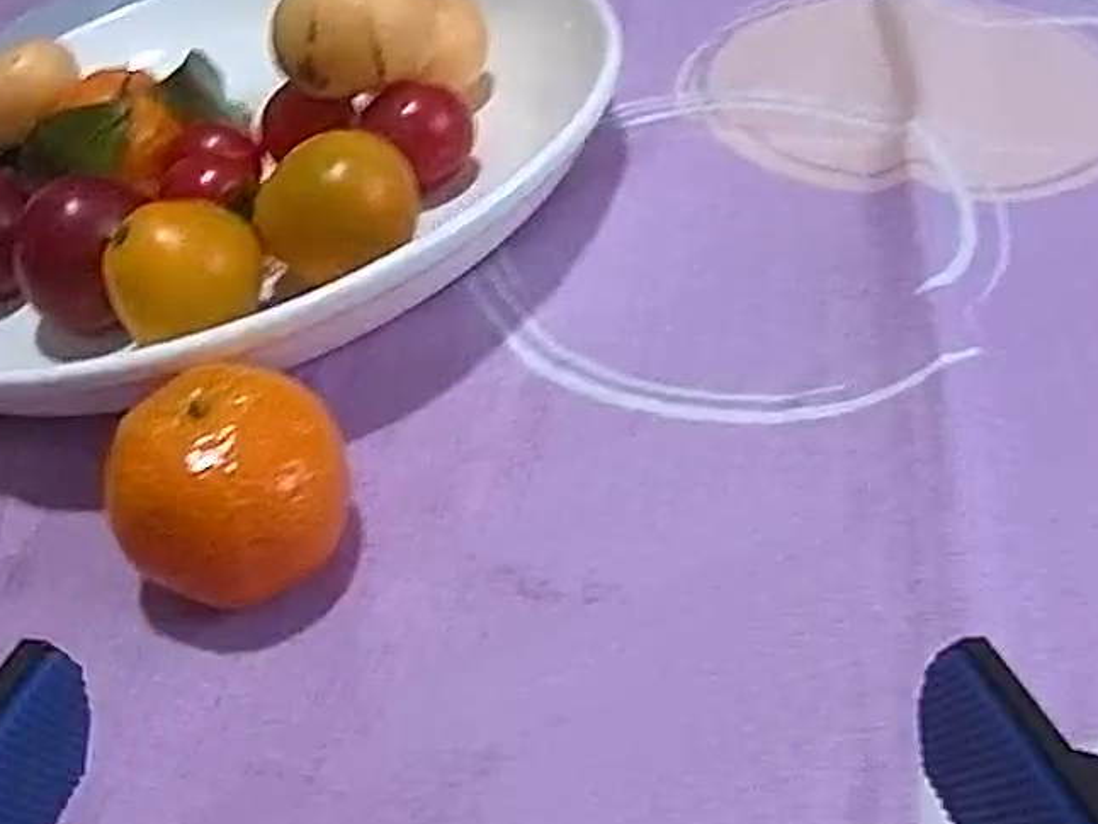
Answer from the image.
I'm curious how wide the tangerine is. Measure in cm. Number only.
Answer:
4.8
